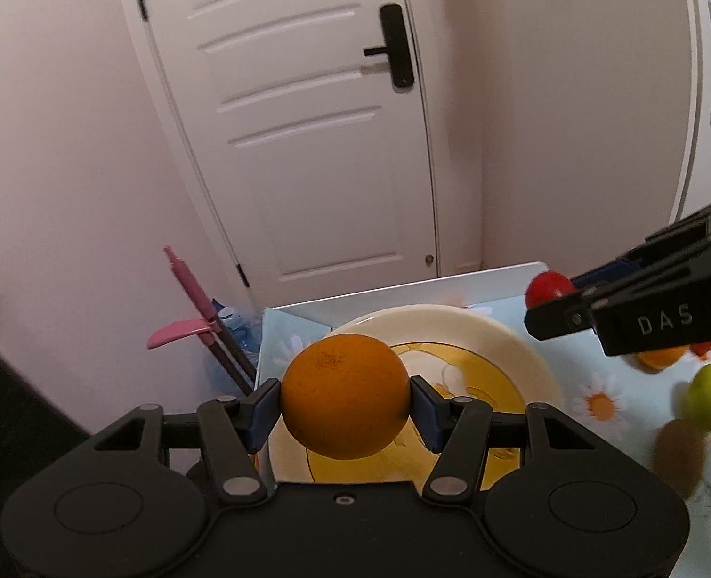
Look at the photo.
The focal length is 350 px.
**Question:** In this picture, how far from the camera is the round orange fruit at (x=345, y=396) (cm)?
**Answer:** 12.3

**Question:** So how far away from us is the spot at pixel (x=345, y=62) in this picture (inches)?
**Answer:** 34.9

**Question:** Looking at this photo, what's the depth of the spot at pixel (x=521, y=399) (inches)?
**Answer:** 9.1

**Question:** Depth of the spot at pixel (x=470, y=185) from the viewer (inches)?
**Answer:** 46.0

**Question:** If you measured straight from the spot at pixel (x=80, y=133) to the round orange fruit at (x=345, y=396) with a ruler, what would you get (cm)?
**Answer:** 84.2

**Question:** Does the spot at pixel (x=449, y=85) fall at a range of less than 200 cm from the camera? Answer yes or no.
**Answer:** yes

